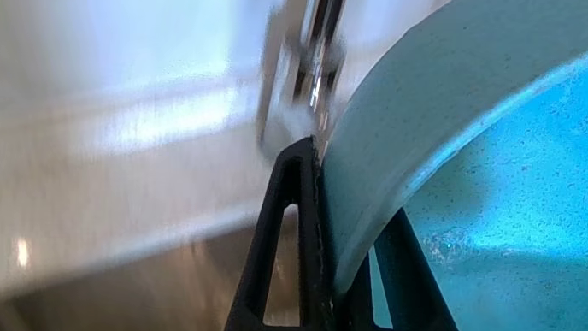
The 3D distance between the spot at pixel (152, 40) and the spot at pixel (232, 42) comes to 6.2 centimetres.
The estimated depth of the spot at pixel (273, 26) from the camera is 42.6 centimetres.
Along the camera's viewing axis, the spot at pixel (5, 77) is 35.8 centimetres out.
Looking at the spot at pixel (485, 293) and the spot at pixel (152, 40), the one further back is the spot at pixel (152, 40).
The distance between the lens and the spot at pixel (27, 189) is 38.8 centimetres.
